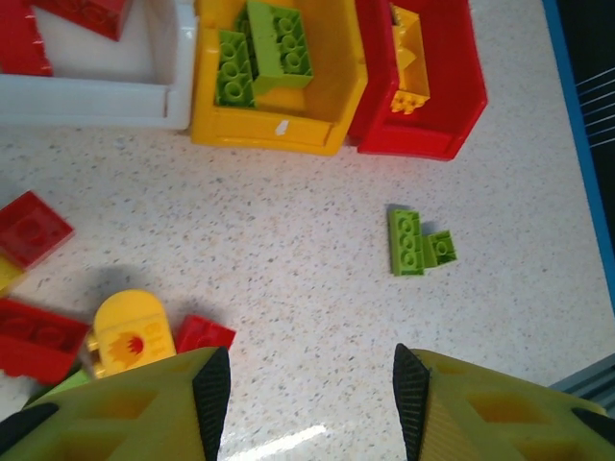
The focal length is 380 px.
Operator: Along the viewing direction, how far away is pixel column 578, row 120? Use centimeters.
Robot: 61.8 cm
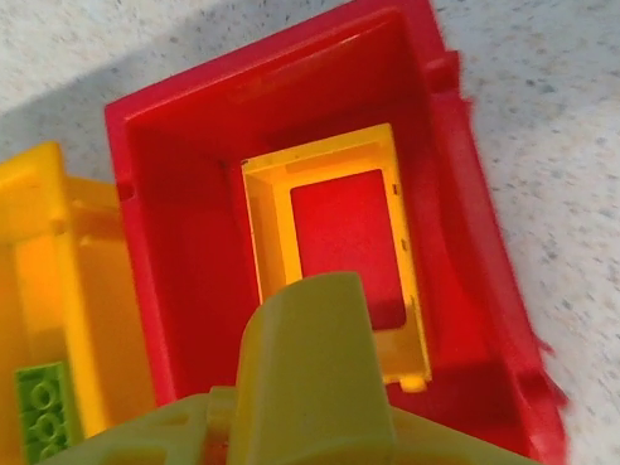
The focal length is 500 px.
Operator: Along the viewing direction, how far away is pixel column 320, row 98? Use centimeters.
Robot: 19.4 cm
